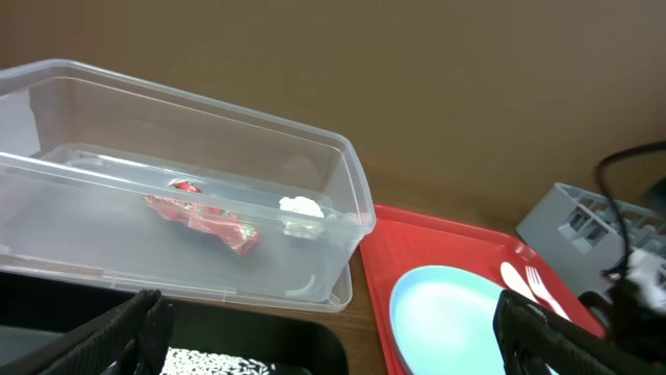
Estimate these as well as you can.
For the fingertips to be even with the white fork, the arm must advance 258 millimetres.
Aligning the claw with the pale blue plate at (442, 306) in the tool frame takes 116 millimetres to the right and 199 millimetres down.
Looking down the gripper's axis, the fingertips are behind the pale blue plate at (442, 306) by 196 millimetres.
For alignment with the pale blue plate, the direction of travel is right.
